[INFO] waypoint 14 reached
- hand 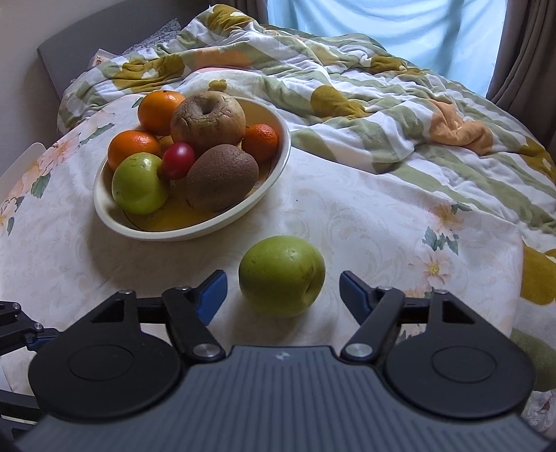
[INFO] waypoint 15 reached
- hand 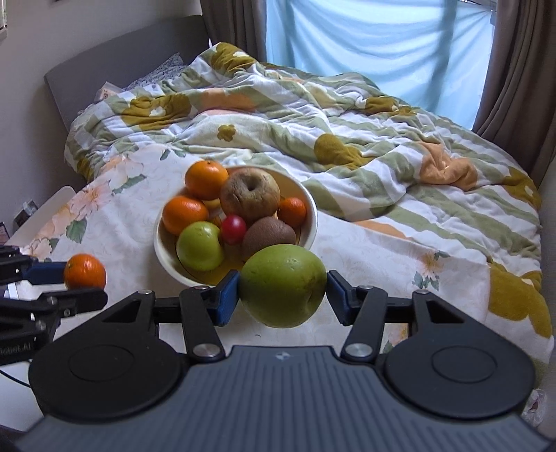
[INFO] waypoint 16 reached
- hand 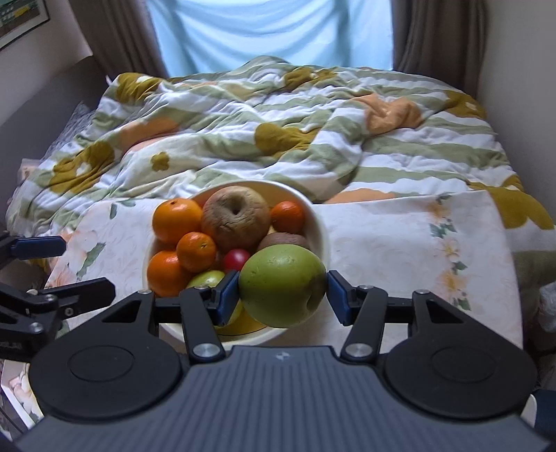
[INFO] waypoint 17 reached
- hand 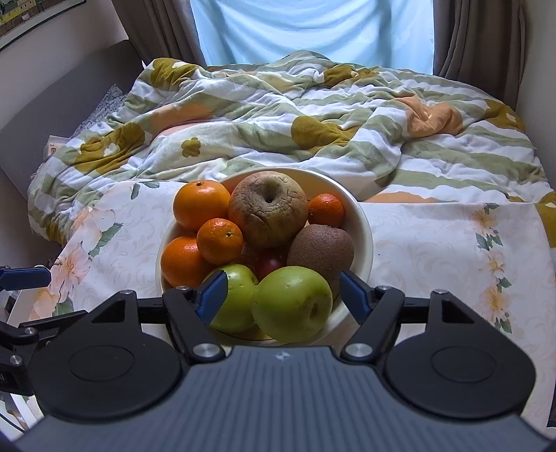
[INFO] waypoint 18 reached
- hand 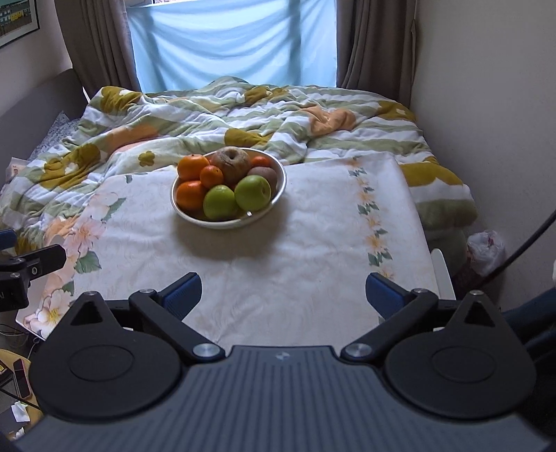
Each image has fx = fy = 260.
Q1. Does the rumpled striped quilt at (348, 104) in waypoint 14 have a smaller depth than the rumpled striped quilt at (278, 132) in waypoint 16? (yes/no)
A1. Yes

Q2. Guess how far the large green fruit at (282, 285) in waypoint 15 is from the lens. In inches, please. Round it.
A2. 5

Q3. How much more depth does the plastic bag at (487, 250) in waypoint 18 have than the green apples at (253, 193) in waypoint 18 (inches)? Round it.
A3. 10

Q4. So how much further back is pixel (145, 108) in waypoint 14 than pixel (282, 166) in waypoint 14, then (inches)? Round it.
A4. 1

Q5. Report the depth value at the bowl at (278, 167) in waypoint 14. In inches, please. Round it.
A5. 8

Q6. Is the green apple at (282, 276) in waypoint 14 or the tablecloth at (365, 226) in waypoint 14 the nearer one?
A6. green apple

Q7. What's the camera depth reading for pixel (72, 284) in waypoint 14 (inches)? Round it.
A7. 7

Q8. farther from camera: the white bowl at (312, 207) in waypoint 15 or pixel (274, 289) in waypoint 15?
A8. white bowl at (312, 207) in waypoint 15

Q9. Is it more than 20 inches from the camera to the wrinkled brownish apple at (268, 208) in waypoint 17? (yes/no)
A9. No

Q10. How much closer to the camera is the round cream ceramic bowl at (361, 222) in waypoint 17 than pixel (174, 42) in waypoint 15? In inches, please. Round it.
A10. 39

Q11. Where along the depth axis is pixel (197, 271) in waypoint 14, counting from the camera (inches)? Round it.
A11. 7

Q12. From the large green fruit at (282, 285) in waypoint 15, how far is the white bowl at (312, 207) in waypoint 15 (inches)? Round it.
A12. 7

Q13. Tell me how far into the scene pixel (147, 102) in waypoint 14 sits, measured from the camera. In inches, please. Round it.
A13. 9

